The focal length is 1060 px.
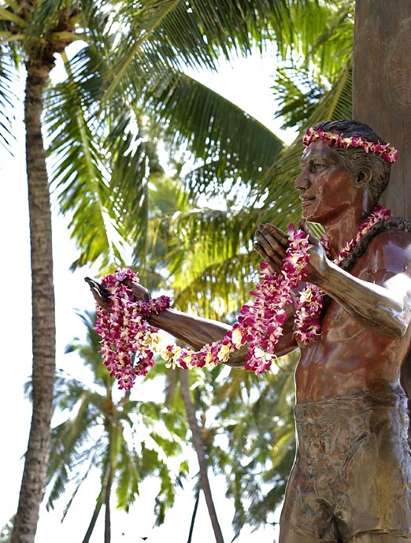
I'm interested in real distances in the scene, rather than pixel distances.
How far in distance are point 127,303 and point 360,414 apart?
957mm

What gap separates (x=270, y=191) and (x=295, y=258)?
7946 millimetres

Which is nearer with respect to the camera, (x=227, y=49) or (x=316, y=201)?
(x=316, y=201)

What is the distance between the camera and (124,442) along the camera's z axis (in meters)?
30.4

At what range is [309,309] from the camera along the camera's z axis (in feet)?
11.2

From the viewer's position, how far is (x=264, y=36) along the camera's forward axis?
1161 cm

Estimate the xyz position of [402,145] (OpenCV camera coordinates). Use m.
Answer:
(0.72, -0.46, 3.87)

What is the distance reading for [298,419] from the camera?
336cm

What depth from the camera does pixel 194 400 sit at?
106 feet

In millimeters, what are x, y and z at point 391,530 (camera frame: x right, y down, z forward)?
(546, 759, 3094)

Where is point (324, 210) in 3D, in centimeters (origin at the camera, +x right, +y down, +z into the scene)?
(39, -20, 349)

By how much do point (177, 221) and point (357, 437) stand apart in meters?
14.0

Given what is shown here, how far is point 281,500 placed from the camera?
91.0ft

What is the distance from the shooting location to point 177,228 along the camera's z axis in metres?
16.9

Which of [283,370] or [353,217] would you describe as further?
[283,370]

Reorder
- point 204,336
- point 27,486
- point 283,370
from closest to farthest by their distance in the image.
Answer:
point 204,336 → point 27,486 → point 283,370

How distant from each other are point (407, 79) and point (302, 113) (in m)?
9.97

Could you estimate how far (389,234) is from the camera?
334 centimetres

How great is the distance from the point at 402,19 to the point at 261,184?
6.86 metres

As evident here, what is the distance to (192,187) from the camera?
1470 cm

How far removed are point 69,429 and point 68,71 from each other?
17341mm

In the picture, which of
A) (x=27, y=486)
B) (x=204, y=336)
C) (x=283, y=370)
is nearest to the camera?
(x=204, y=336)
